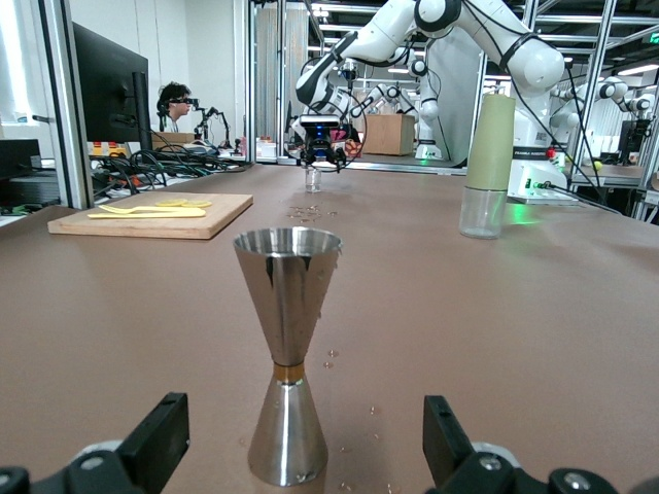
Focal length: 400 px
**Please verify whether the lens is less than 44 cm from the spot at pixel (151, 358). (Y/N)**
Y

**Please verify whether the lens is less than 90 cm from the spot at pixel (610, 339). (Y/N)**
Y

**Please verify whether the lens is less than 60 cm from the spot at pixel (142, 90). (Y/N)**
N

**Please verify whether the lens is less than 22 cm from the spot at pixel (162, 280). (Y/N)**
N

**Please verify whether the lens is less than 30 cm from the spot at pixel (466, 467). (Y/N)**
Y

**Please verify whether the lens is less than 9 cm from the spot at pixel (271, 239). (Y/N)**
N

